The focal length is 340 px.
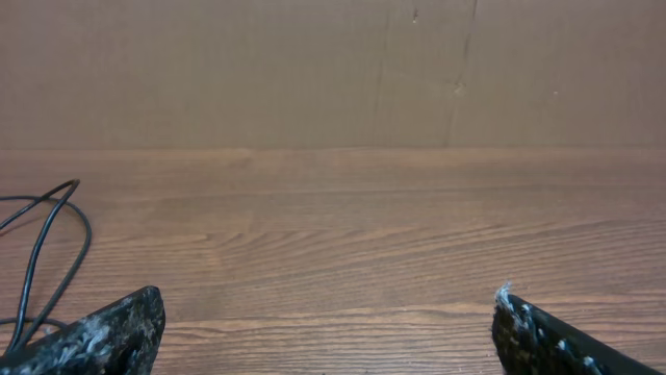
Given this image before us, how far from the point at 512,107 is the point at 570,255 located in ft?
1.149

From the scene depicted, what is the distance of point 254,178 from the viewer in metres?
0.509

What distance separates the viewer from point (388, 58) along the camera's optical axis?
56.9cm

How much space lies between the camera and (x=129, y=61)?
1.716 ft

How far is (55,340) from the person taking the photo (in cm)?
6.2

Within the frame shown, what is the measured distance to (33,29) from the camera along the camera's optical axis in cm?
48.9

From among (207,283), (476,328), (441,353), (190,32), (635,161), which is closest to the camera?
(441,353)

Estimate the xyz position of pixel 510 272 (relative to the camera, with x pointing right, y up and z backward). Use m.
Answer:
(0.186, -0.089, -0.355)

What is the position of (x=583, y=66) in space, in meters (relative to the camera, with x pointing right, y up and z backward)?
(0.460, 0.225, -0.617)

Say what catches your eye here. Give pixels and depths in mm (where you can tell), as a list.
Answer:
- cables (48, 246)
- brown cardboard wall (333, 73): 570 mm

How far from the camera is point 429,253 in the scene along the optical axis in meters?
0.376

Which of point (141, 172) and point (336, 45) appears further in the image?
point (336, 45)

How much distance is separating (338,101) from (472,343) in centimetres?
43.4

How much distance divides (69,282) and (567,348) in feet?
1.287

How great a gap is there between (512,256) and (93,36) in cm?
65.0

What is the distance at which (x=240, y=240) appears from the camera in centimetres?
38.2

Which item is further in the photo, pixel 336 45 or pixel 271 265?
pixel 336 45

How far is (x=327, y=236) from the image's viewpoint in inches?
15.54
